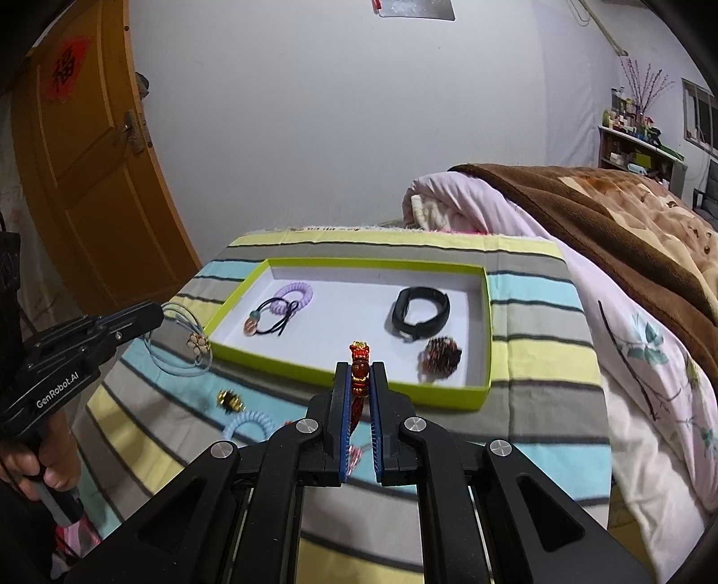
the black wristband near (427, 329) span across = 0.053 meters.
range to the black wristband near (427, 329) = 0.247 meters.
